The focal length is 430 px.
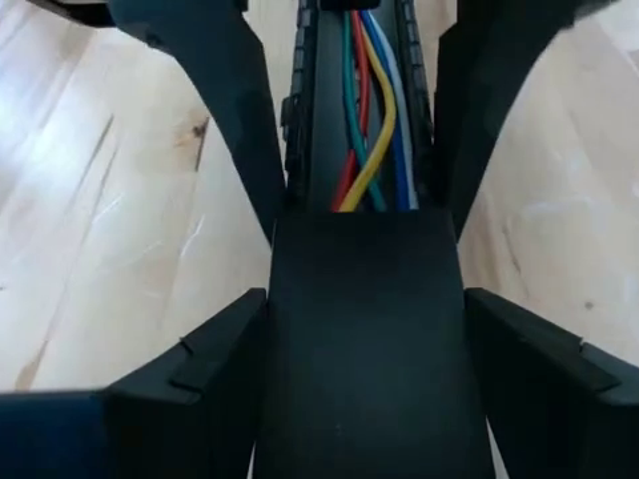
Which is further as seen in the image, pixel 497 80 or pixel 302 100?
pixel 302 100

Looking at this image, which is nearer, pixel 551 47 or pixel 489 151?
pixel 489 151

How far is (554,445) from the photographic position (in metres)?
0.068

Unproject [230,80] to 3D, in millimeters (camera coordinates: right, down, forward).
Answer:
(-22, -40, 108)

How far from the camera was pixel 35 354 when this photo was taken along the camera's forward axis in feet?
0.514

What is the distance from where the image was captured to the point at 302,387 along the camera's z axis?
93mm

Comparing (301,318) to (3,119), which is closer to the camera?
(301,318)

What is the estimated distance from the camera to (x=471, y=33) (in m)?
0.113

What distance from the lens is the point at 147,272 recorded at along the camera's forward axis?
173 millimetres

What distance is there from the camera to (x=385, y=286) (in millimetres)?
104

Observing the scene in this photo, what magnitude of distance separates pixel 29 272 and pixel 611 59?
30.0 cm

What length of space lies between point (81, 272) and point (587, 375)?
0.177 m

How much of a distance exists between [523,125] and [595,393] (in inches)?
6.81

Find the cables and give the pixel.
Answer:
(364, 103)

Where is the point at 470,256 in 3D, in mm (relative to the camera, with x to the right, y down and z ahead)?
(59, 6, 165)

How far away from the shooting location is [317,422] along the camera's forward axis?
89 mm

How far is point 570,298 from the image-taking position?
152 millimetres

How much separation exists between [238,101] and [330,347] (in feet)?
0.216
